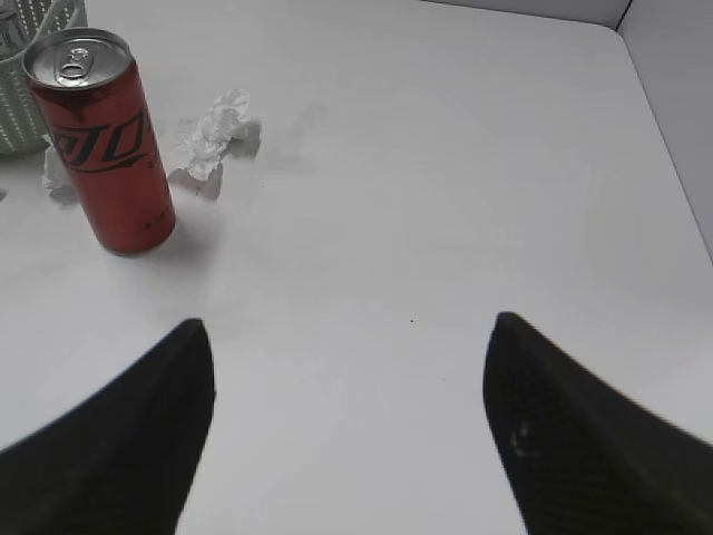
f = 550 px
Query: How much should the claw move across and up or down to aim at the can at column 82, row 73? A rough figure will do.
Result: Just 13 centimetres left and 4 centimetres up.
